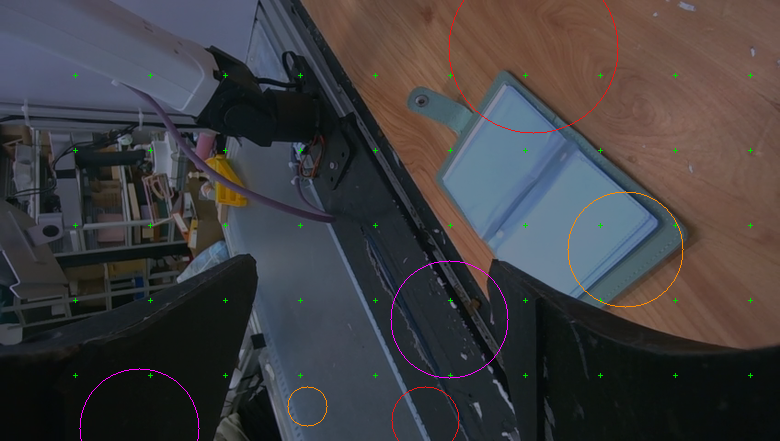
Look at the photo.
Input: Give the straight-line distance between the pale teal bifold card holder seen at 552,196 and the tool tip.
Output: 15.1 cm
